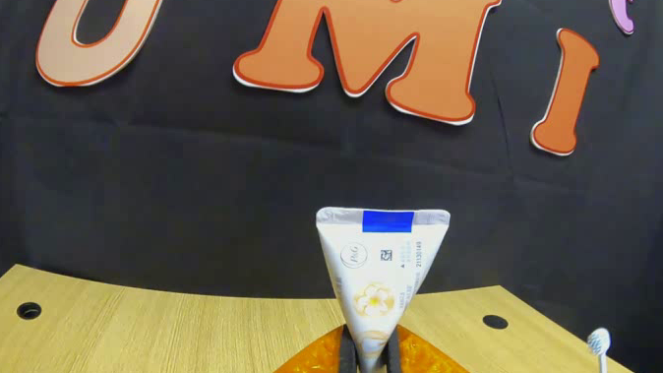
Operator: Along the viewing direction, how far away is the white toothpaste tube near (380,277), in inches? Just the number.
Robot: 4.4
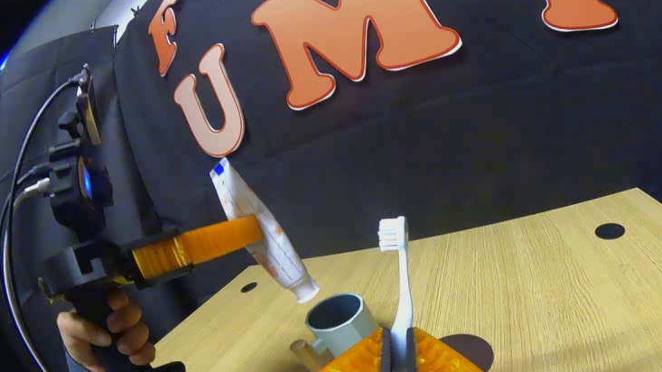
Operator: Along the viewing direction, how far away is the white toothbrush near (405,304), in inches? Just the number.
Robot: 5.6
